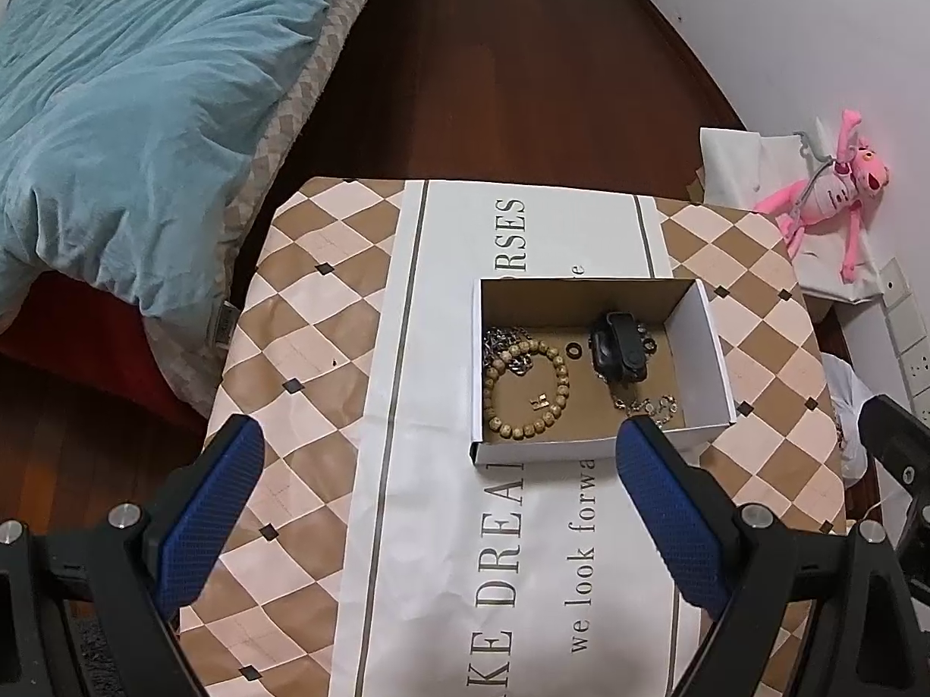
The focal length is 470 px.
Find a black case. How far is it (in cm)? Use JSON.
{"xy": [616, 349], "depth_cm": 32.5}
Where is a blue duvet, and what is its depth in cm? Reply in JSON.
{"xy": [92, 96], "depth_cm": 35.5}
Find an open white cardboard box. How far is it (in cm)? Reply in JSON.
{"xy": [711, 355], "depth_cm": 29.4}
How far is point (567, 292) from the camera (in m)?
0.34
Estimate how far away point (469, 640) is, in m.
0.25
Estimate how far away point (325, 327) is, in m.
0.39
